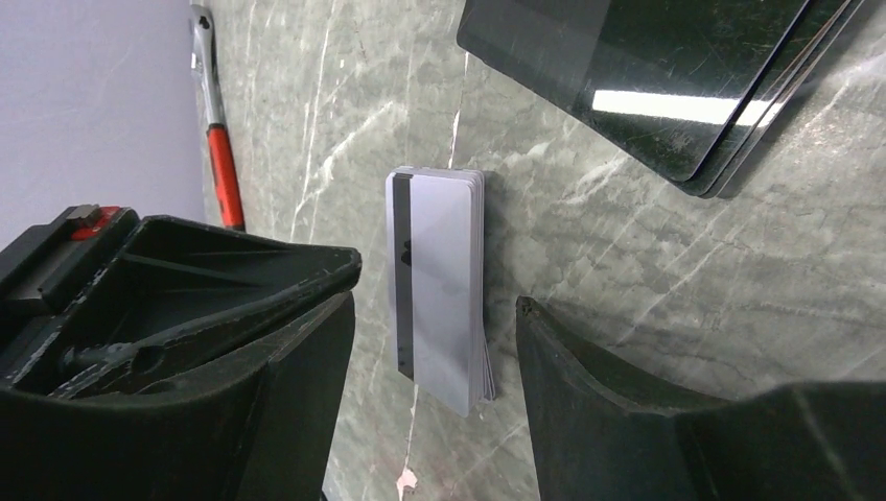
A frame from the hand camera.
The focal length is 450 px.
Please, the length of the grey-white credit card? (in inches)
I'd say 3.6 inches.
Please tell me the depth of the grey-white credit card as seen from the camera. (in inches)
I'd say 6.5 inches.
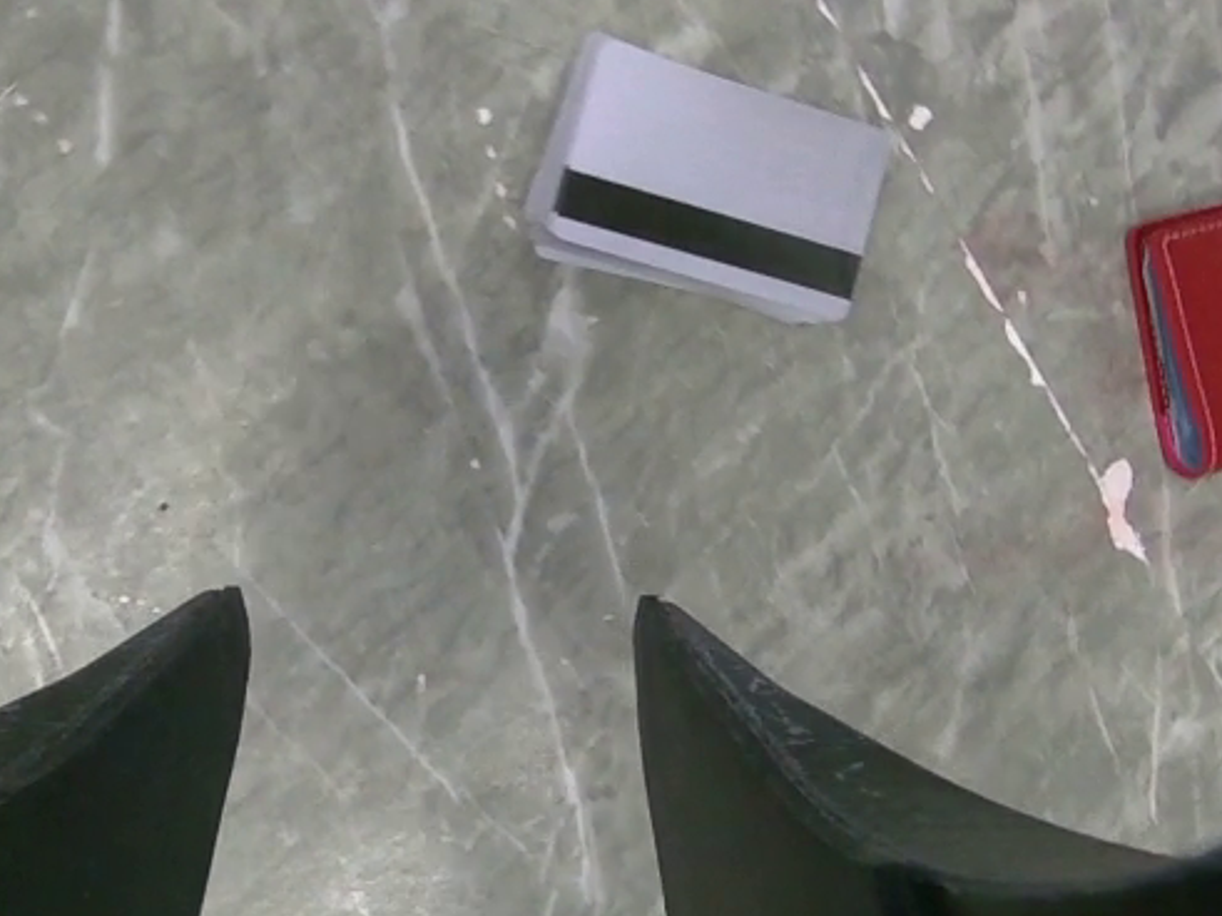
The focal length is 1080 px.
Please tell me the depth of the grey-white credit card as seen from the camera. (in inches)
I'd say 11.4 inches.
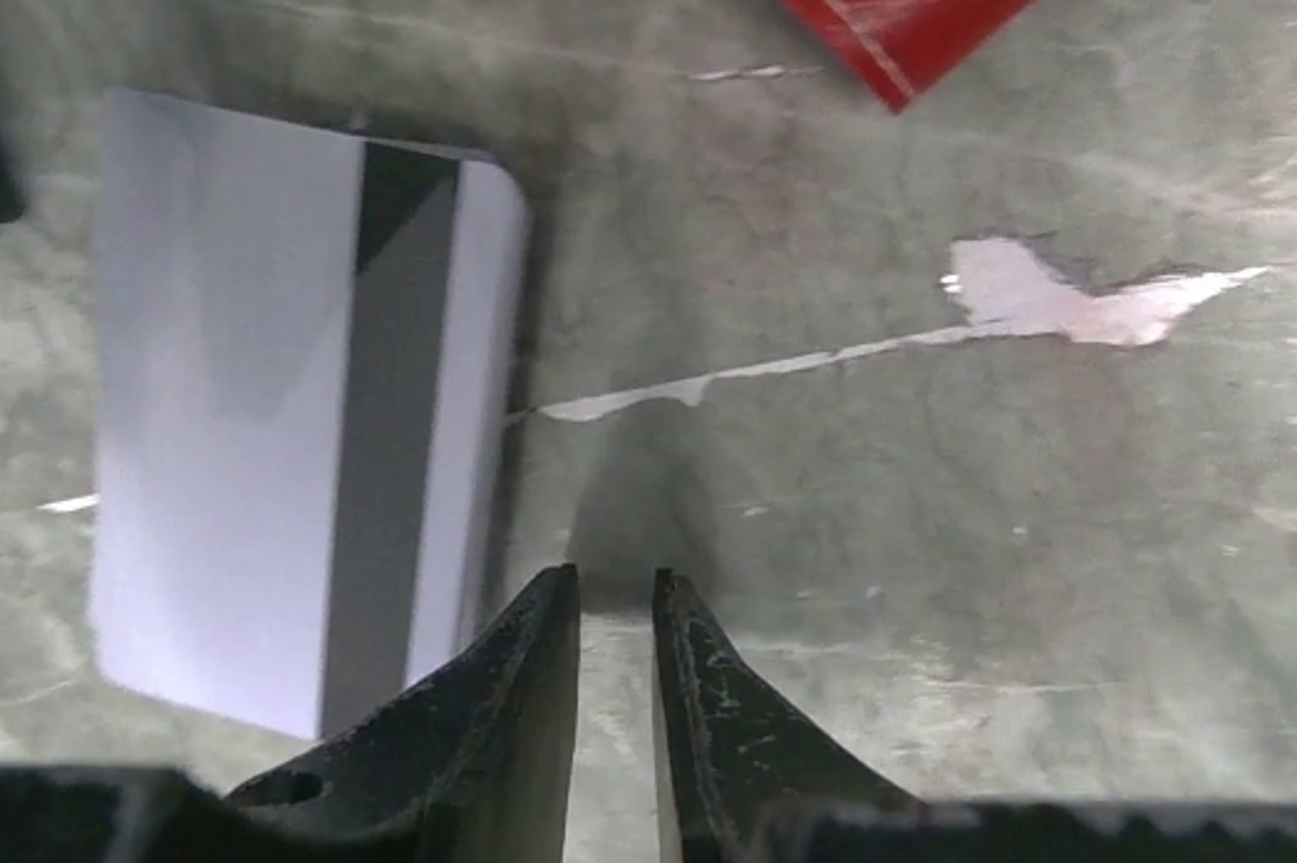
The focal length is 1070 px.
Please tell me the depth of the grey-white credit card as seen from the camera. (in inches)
I'd say 5.2 inches.
